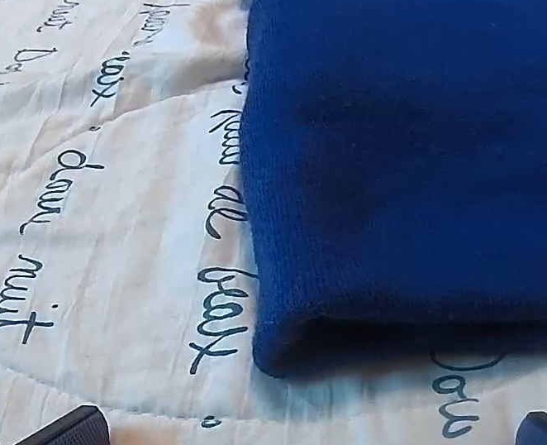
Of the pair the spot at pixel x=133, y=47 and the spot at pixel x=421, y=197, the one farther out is the spot at pixel x=133, y=47.
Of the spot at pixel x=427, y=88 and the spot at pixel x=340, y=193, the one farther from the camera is the spot at pixel x=427, y=88.
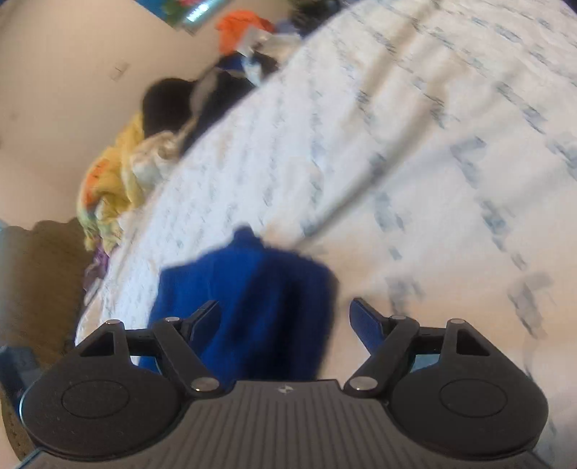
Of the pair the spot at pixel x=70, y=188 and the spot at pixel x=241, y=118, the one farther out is the spot at pixel x=70, y=188.
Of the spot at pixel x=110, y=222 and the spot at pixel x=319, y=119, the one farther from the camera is the spot at pixel x=110, y=222.
